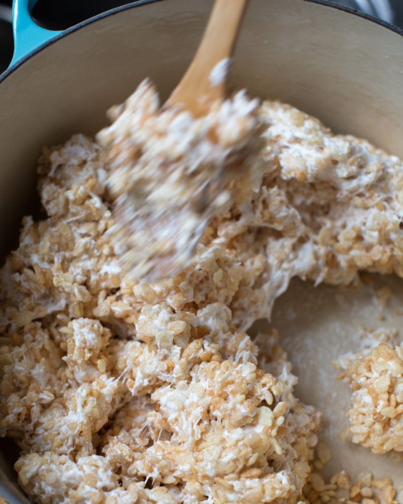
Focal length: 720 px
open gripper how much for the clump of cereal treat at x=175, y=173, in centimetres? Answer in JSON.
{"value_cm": 7.1}

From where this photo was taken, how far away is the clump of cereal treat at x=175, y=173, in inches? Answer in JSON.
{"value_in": 13.5}

